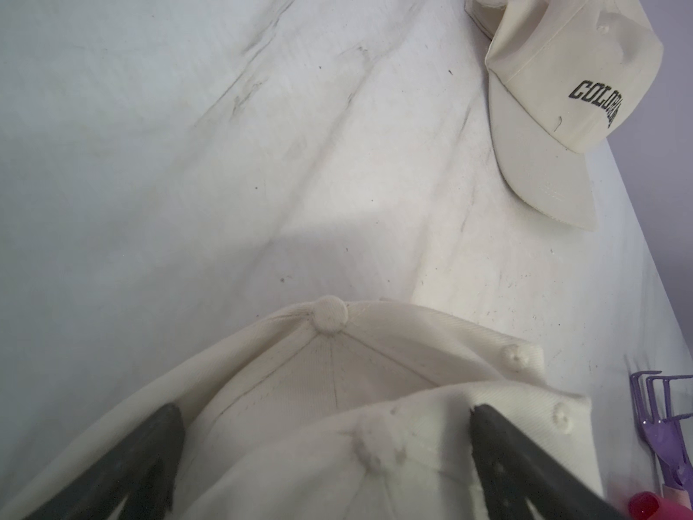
**Question:** At what distance from the camera does the spot at pixel column 22, row 211 appear?
**Answer:** 3.8 inches

**Question:** From this vantage point, how far off is the spot at pixel column 600, row 229?
**Answer:** 14.4 inches

**Question:** distance the spot at pixel column 22, row 211 and the spot at pixel column 64, row 90
**Answer:** 1.9 inches

